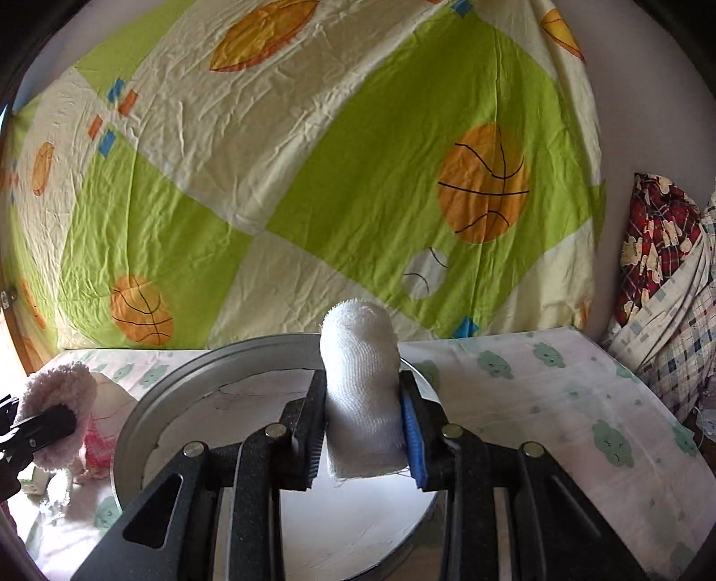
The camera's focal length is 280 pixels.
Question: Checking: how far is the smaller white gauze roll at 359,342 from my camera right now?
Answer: 11.4 cm

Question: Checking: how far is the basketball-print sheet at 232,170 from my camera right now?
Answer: 28.3 cm

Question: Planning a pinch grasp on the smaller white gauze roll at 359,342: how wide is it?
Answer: 2.9 cm

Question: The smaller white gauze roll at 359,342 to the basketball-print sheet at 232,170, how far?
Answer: 29.6 cm

